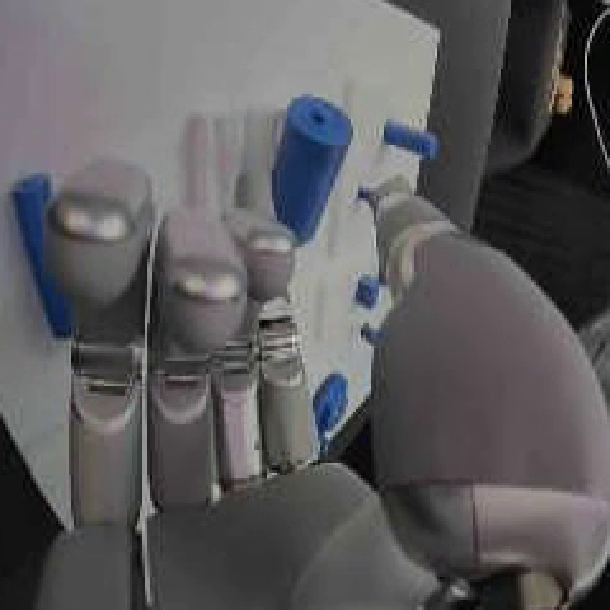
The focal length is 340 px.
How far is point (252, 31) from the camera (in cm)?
15.1
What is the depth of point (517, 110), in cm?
121.5
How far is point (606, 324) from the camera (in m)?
0.24
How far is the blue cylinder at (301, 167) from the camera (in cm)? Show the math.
Real size ≈ 3.1 cm
Endpoints: (276, 159), (334, 178)
Size in the image = √((334 − 276)² + (178 − 159)²) = 61 px
Distance from the camera = focal length × real size ÷ size in the image = 340 × 3.1 ÷ 61 = 17.3 cm
